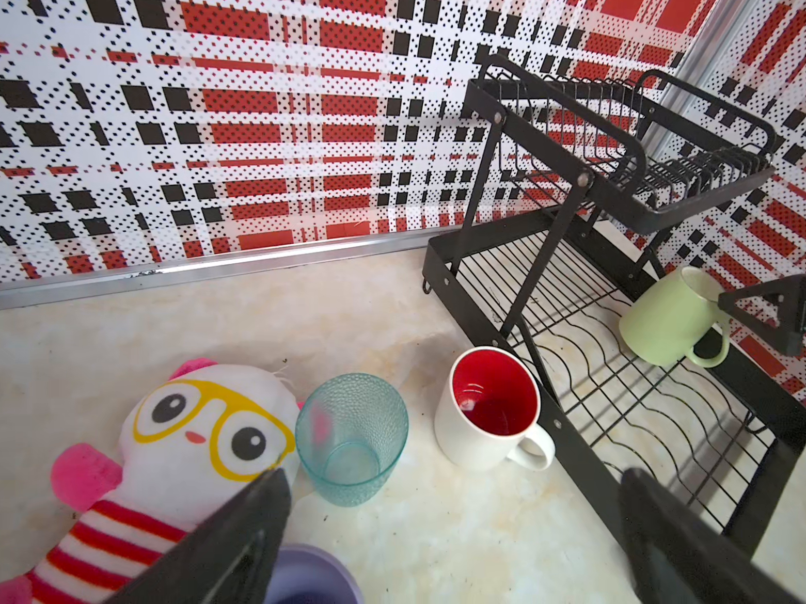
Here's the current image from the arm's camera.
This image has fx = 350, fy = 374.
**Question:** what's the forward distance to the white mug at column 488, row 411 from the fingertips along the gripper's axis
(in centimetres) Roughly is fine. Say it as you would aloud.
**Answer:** Twenty-two centimetres.

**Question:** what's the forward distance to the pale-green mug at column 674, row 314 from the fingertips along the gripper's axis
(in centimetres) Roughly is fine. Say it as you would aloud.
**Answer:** Twenty-nine centimetres.

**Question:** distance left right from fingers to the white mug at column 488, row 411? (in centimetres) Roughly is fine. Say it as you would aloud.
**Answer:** Right: four centimetres.

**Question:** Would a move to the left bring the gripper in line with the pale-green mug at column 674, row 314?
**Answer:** No.

